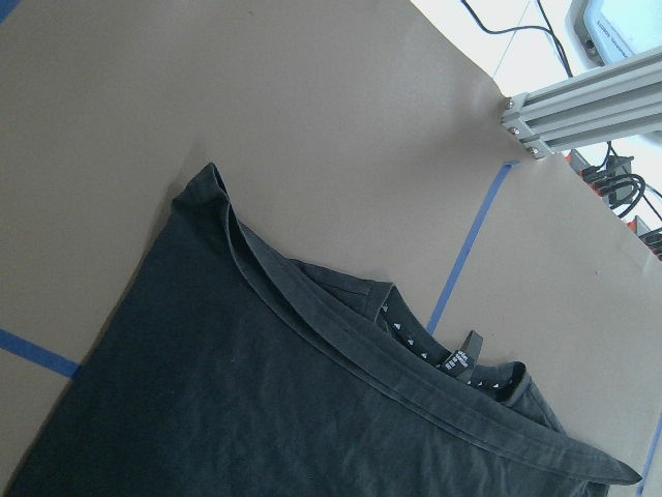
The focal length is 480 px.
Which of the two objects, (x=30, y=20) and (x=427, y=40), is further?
(x=427, y=40)

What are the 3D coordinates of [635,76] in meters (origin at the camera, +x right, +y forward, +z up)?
(0.232, 0.366, 0.134)

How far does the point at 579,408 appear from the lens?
0.533m

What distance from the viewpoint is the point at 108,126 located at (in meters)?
0.320

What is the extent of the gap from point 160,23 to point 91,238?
0.158m

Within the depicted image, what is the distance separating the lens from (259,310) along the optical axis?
355mm

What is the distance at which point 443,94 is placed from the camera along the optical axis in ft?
1.483

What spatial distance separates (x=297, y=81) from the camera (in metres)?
0.384

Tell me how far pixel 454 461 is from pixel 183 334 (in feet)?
0.916

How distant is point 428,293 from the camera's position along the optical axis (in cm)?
43.9

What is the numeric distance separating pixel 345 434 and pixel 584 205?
374mm

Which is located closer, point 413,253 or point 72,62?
point 72,62

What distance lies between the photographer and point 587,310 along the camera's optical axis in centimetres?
54.2

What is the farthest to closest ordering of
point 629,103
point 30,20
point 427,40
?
point 427,40 > point 629,103 > point 30,20

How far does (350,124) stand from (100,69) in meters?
0.190

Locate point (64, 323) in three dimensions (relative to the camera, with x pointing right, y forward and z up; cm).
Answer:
(-17.0, 30.6, -4.6)

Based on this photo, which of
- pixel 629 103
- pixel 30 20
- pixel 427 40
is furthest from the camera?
pixel 427 40

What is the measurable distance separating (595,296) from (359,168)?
334 millimetres

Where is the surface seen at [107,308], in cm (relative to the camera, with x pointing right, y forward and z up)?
(-14.9, 31.9, -3.8)

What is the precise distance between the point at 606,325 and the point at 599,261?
0.247ft

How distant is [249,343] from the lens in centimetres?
35.1

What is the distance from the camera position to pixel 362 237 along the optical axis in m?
0.408

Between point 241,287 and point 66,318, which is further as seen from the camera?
point 241,287
